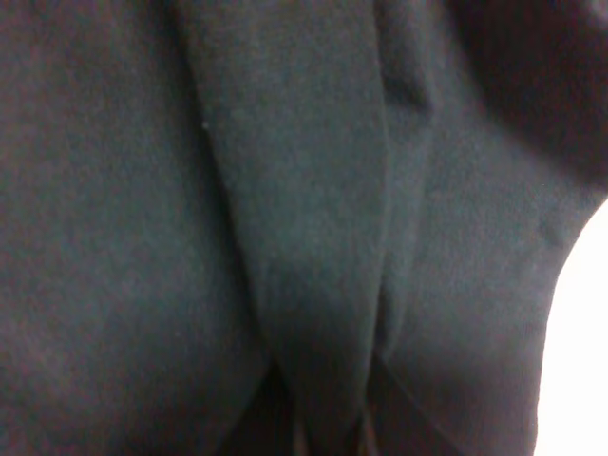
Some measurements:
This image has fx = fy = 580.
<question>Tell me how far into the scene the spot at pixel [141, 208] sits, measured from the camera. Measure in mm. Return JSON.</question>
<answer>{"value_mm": 129}</answer>
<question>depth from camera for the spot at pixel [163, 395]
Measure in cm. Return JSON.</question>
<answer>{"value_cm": 12.5}</answer>
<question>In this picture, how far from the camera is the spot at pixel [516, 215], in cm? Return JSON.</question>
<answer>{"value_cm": 15.6}</answer>
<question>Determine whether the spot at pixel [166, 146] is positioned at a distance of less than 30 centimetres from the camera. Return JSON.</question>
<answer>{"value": true}</answer>
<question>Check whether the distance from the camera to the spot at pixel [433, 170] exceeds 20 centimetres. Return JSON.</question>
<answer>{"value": false}</answer>
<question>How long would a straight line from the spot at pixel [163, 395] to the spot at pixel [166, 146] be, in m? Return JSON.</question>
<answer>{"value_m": 0.054}</answer>
